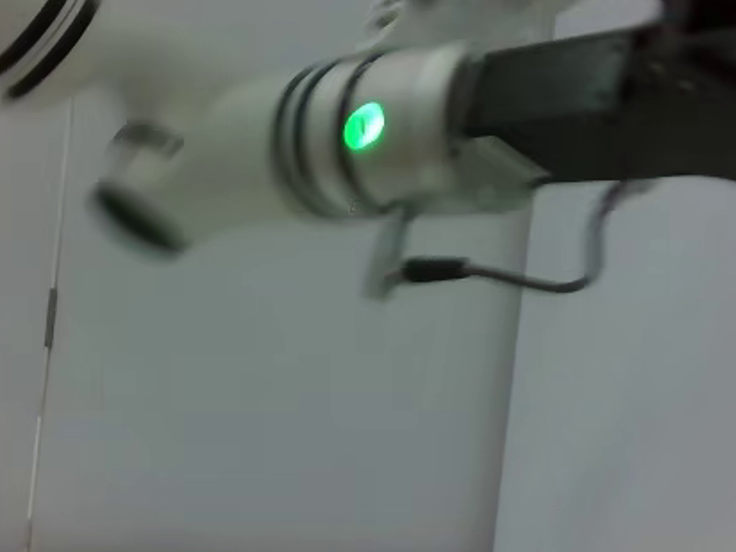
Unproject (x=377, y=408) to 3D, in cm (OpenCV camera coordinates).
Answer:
(0.8, 11.2, 91.0)

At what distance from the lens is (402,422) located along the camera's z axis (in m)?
0.921

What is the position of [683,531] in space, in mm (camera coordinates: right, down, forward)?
(212, 172, 737)

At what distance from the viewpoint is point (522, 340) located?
946 millimetres

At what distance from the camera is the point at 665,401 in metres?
0.767

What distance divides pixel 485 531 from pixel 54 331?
42.2cm

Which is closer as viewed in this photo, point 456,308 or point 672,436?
point 672,436

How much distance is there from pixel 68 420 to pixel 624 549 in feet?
1.375

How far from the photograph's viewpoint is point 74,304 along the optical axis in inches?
31.22

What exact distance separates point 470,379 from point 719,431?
267 mm

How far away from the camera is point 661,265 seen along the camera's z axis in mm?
786

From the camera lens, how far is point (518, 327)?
95.1 cm

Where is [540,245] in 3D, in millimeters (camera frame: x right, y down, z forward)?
(146, -25, 932)

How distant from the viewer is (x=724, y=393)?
2.354 feet

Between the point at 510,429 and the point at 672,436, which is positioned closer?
the point at 672,436

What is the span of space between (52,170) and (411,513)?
417 millimetres

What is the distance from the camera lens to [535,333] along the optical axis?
925 mm

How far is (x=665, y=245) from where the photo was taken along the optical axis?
0.784m

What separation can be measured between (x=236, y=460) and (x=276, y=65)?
1.028 feet

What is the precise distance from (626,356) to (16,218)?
45.6 centimetres

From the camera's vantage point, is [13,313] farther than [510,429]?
No
